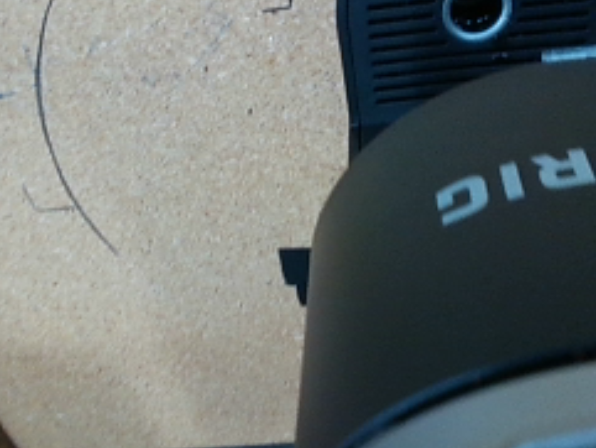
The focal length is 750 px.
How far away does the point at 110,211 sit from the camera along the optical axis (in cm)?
43.8

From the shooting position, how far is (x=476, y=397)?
0.324 feet

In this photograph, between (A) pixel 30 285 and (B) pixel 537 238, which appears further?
(A) pixel 30 285

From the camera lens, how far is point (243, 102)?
1.266 feet

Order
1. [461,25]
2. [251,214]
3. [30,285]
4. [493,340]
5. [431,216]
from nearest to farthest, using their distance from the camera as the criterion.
[493,340]
[431,216]
[461,25]
[251,214]
[30,285]

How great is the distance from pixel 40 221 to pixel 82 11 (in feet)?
0.46

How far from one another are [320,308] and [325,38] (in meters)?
0.24

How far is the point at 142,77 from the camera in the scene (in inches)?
15.04

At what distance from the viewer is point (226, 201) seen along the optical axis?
42.7 cm

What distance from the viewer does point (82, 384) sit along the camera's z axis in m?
0.54

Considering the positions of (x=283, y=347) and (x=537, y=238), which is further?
(x=283, y=347)

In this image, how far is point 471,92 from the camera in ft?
0.50

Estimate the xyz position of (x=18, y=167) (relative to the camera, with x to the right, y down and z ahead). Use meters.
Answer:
(-0.154, -0.031, 0.423)

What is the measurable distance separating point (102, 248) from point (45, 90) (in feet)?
0.35

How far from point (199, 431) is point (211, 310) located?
0.421 feet

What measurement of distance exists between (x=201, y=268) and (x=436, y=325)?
14.11 inches

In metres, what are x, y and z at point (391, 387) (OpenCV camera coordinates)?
(0.014, 0.024, 0.110)

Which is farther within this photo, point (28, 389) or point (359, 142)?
point (28, 389)

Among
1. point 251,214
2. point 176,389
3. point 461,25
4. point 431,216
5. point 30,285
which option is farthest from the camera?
point 176,389

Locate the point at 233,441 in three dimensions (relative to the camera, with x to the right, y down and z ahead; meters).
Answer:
(-0.048, 0.162, 0.568)

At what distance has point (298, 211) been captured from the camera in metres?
0.43

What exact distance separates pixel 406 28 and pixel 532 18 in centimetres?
5.3

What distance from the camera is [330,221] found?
0.17 m
